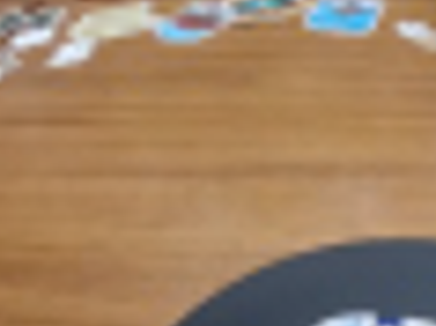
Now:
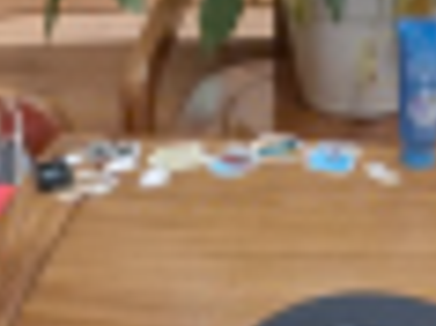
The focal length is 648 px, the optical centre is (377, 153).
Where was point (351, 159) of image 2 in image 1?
[373, 15]
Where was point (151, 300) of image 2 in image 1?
[18, 257]
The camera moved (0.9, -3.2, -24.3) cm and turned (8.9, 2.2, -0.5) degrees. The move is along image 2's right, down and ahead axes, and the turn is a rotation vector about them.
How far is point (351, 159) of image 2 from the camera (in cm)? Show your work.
Same point in image 1: (373, 15)
Lens distortion: small
Corrected for the turn = (373, 15) rotated by (-8.9, -2.2, 0.5) degrees = (349, 117)
Shift in y = 117 - 159 = -42 px
Pixels from centre = 117 - 153 = -36 px
Depth = (focal length * move down - pixels from centre * move ahead) / shift = (648 * (-3.2) - (-36) * (-24.3)) / (-42) = (-2073.6 - 874.8) / (-42) = -2948.4 / (-42) = 70.2 cm
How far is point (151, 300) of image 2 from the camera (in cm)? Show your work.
Same point in image 1: (18, 257)
Lens distortion: too large to triangulate
Estimated depth: about 48.1 cm
